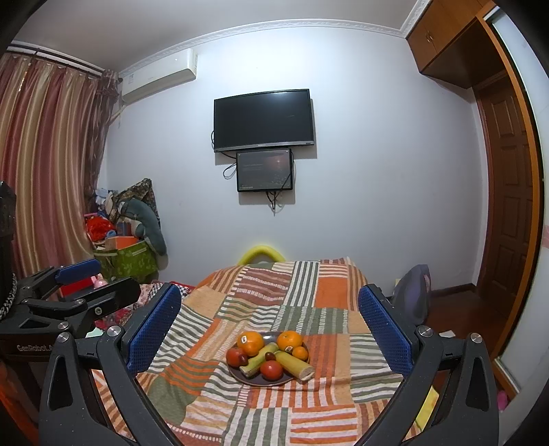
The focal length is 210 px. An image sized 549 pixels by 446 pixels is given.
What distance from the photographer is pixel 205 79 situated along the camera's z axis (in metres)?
1.459

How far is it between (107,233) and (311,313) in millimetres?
1701

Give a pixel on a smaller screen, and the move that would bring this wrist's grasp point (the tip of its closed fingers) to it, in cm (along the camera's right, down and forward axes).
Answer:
[264, 169], offset (-2.8, -43.4, 131.4)

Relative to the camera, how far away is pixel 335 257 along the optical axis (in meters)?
1.553

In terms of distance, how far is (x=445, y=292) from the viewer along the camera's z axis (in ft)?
4.721

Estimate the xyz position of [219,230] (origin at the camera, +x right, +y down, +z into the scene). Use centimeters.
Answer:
(-38.8, 2.8, 165.7)

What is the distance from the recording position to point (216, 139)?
57.58 inches

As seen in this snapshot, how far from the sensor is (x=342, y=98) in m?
1.334

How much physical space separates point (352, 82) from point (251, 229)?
1445 millimetres

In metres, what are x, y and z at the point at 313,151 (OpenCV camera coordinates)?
(0.322, -0.548, 1.447)

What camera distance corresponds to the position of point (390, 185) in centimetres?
139.1

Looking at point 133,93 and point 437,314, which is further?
point 133,93

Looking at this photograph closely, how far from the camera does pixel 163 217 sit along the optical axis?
67.55 inches

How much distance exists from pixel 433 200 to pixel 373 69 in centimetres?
119.1

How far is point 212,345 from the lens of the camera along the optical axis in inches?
19.73

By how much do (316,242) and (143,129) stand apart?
186.9cm

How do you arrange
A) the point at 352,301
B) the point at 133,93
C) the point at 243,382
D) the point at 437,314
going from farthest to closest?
the point at 133,93 → the point at 437,314 → the point at 352,301 → the point at 243,382

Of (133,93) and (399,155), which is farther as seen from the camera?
(133,93)

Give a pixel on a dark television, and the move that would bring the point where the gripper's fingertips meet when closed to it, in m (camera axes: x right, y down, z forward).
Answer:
[263, 120], offset (-0.041, -0.805, 1.261)
